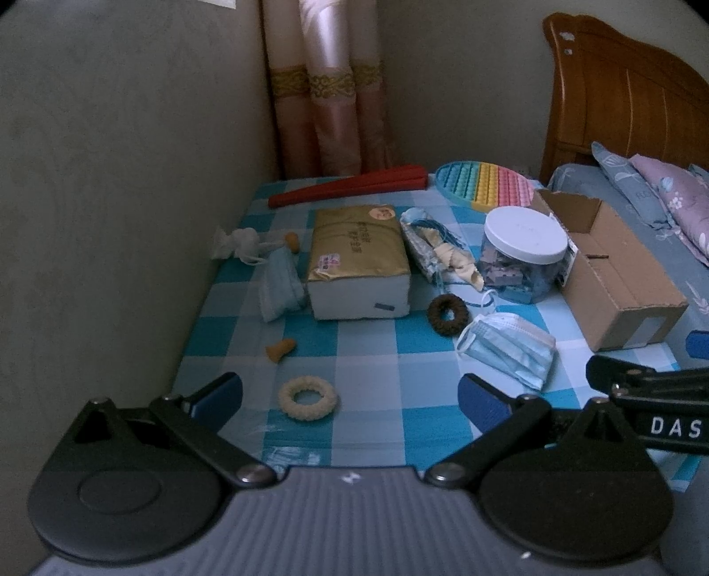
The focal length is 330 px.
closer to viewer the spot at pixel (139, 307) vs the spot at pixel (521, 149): the spot at pixel (139, 307)
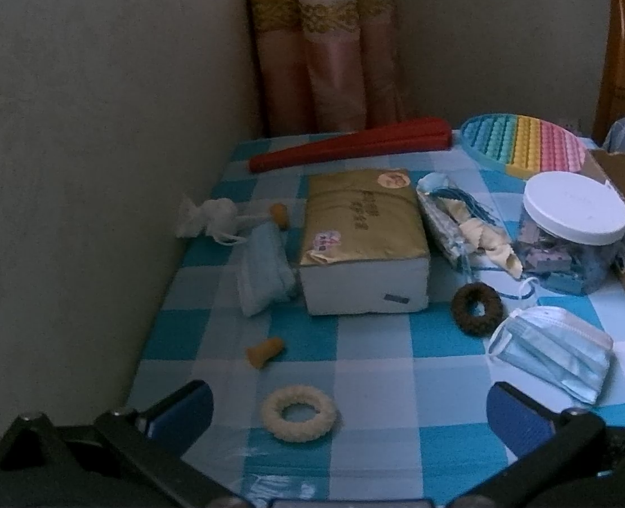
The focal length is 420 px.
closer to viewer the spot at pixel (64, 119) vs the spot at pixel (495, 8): the spot at pixel (64, 119)
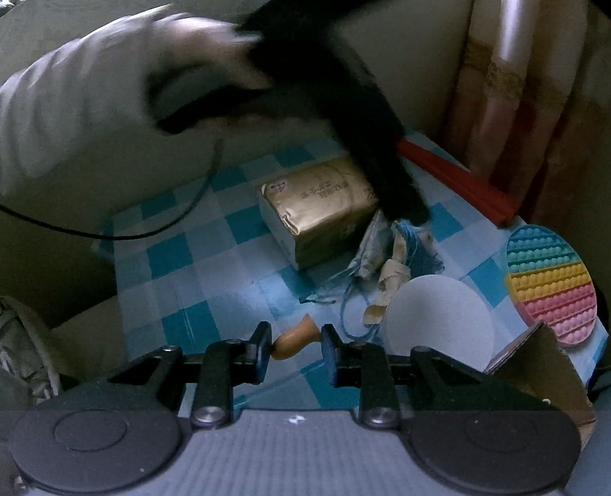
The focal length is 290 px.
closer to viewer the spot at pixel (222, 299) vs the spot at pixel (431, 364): the spot at pixel (431, 364)
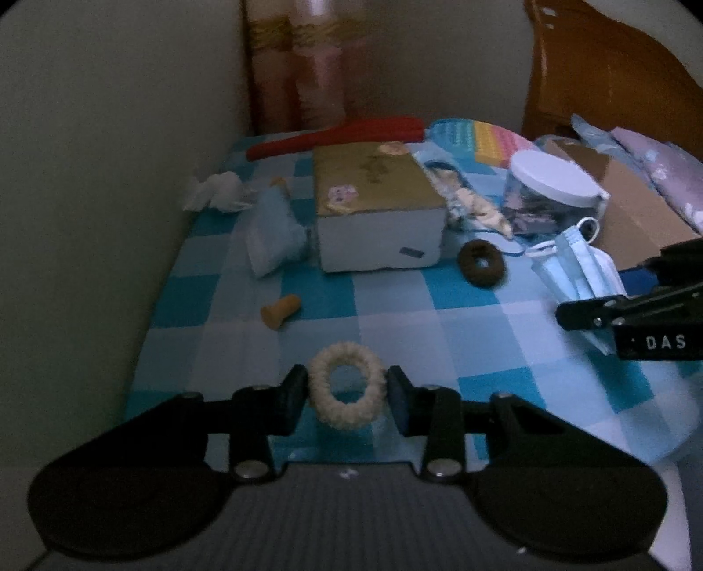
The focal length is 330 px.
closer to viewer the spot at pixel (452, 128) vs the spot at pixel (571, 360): the spot at pixel (571, 360)
